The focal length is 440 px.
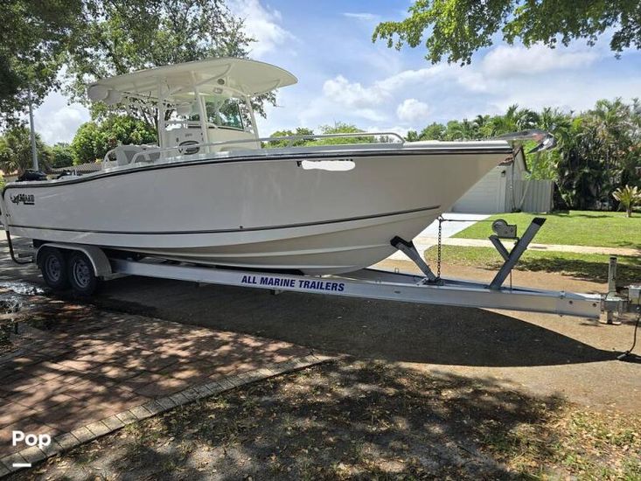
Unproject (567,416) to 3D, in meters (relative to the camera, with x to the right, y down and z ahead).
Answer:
(1.86, 1.33, 3.29)

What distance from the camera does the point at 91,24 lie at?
45.1 ft

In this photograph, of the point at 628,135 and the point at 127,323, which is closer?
the point at 127,323

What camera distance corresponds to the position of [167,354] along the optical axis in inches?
180

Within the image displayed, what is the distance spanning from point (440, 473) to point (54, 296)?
271 inches

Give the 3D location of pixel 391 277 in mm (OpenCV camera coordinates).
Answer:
(897, 470, 5527)

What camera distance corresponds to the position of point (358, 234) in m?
5.11

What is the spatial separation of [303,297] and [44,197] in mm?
4741

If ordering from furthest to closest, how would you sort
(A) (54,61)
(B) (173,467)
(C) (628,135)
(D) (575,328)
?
(C) (628,135), (A) (54,61), (D) (575,328), (B) (173,467)

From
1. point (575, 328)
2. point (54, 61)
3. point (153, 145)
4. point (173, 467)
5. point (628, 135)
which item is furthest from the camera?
point (628, 135)

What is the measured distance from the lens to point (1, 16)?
9.41 m

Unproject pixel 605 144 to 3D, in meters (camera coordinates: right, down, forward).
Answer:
(16.17, -5.43, 24.77)

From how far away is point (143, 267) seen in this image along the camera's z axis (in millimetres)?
6652

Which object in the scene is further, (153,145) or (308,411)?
(153,145)

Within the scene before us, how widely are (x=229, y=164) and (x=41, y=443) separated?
3291 mm

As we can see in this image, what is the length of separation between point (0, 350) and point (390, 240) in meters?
4.47

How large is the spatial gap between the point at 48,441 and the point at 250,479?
1.52 meters

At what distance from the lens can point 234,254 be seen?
5855 millimetres

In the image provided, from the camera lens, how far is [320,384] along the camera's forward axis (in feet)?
12.6

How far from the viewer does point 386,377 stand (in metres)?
4.00

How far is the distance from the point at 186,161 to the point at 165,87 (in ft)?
6.36

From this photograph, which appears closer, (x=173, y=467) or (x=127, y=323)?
(x=173, y=467)

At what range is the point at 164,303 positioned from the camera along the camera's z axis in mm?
6723
